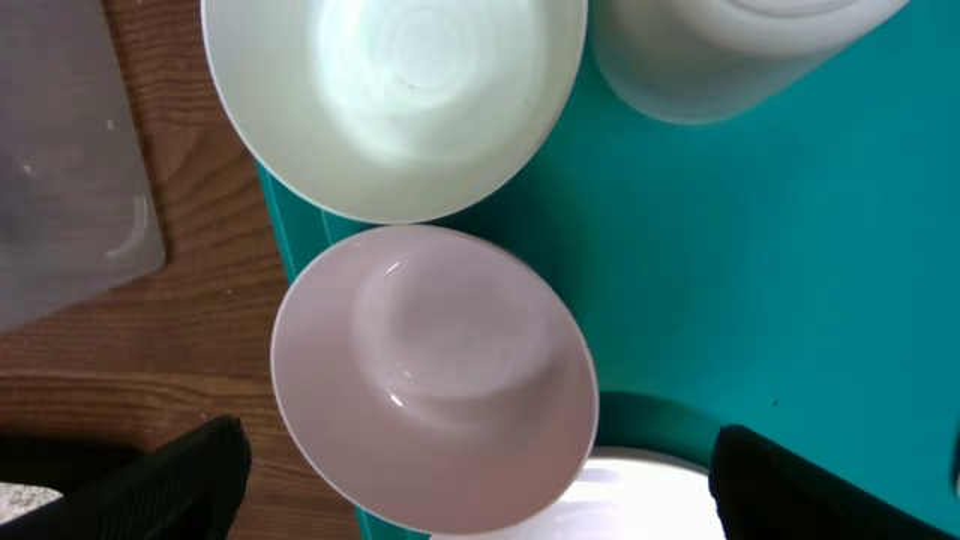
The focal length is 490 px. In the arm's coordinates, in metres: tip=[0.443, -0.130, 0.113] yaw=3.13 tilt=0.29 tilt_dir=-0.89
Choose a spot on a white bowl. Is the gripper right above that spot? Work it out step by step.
White bowl: at (395, 96)
Where the gripper would land: (528, 299)
Gap right in the picture ~ -0.055 m
Gap up in the picture ~ 0.076 m
Picture right, in the arm's axes = (cos(yaw), sin(yaw)) = (cos(3.13), sin(3.13)) = (-1.000, 0.012)
Picture up, in the arm's axes = (-sin(yaw), cos(yaw)) = (-0.012, -1.000)
Move = gap right * picture right + gap up * picture up = -0.055 * (-1.000, 0.012) + 0.076 * (-0.012, -1.000) = (0.054, -0.077) m
Goal = tip + move = (0.443, -0.130) + (0.054, -0.077) = (0.497, -0.207) m
Distance to move = sqrt(0.054**2 + (-0.077)**2) = 0.094 m
Lined up (within 0.02 m)? 0.094 >= 0.02, so no
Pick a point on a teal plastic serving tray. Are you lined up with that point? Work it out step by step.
Teal plastic serving tray: at (741, 242)
Where the gripper would land: (528, 299)
Gap right in the picture ~ 0.079 m
Gap up in the picture ~ 0.024 m
Picture right, in the arm's axes = (cos(yaw), sin(yaw)) = (cos(3.13), sin(3.13)) = (-1.000, 0.012)
Picture up, in the arm's axes = (-sin(yaw), cos(yaw)) = (-0.012, -1.000)
Move = gap right * picture right + gap up * picture up = 0.079 * (-1.000, 0.012) + 0.024 * (-0.012, -1.000) = (-0.079, -0.023) m
Goal = tip + move = (0.443, -0.130) + (-0.079, -0.023) = (0.364, -0.153) m
Distance to move = sqrt((-0.079)**2 + (-0.023)**2) = 0.082 m
Lined up (within 0.02 m)? 0.082 >= 0.02, so no
